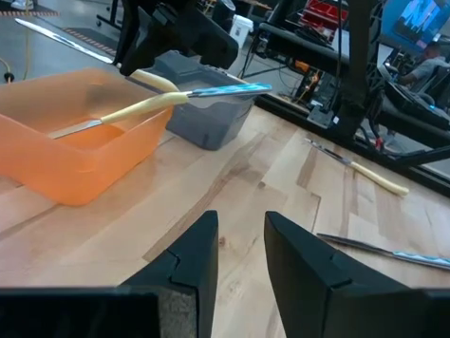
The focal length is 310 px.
the blade seen at (349, 242) in-plane fingertip correction	157 mm right, 158 mm down.
the knife seen at (446, 263) alignment move from the tool axis	294 mm right, 196 mm down.
left/right shift for the grey bin seen at (206, 121)	23 mm left.
the knife seen at (446, 263) depth along approach from the gripper tips	238 mm.
fingertips → the orange bin seen at (69, 166)	192 mm.
jaw tips to the blade seen at (349, 242) forward along the approach axis	230 mm.
the grey bin seen at (206, 121) depth along approach from the gripper tips	346 mm.
